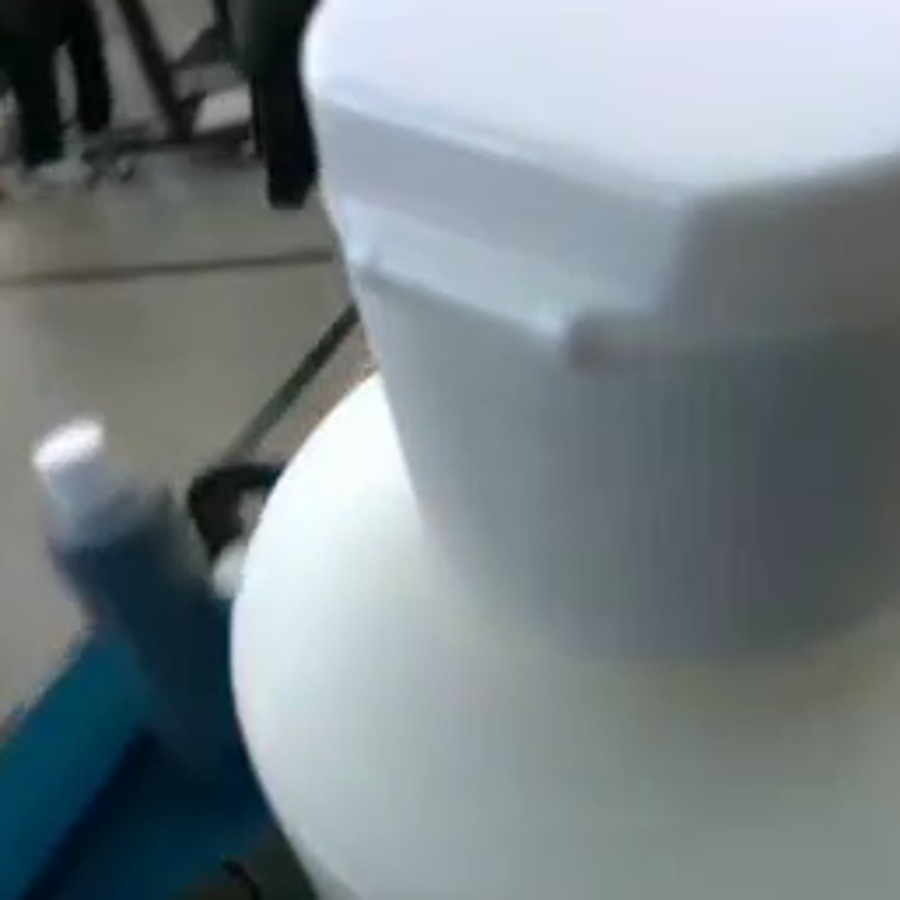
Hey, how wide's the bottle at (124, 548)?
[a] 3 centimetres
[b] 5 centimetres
b

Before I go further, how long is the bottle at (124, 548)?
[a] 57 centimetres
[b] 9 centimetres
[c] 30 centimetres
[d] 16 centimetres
d

